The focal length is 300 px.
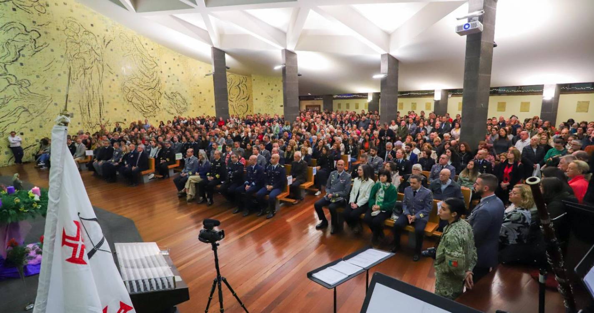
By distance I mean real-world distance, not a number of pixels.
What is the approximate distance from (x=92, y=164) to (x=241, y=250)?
7.85m

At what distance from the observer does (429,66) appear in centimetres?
1335

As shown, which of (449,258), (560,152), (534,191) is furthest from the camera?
(560,152)

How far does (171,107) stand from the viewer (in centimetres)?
1669

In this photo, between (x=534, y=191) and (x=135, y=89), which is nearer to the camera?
(x=534, y=191)

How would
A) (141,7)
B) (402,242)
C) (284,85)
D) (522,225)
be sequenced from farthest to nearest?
1. (284,85)
2. (141,7)
3. (402,242)
4. (522,225)

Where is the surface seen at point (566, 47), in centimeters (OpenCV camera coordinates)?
(824, -332, 921)

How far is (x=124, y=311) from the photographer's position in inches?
65.3

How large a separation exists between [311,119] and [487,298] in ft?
39.1

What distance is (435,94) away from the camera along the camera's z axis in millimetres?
16719

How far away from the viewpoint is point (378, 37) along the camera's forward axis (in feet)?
38.3

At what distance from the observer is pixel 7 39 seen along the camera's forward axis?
34.7ft

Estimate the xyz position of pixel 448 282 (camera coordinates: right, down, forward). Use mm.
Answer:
(1245, 1037, 2479)

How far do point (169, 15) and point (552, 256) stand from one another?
14008 millimetres

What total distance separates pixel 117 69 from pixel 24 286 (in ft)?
43.7

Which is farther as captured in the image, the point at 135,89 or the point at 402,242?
the point at 135,89

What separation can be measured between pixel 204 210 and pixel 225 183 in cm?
70

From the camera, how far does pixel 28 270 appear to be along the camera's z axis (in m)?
3.11

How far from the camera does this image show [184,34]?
1318 cm

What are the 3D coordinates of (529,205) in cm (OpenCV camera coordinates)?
(257, 55, 333)

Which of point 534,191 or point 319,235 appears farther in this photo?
point 319,235

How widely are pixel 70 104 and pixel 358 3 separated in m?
11.7

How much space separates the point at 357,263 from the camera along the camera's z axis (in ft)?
7.69
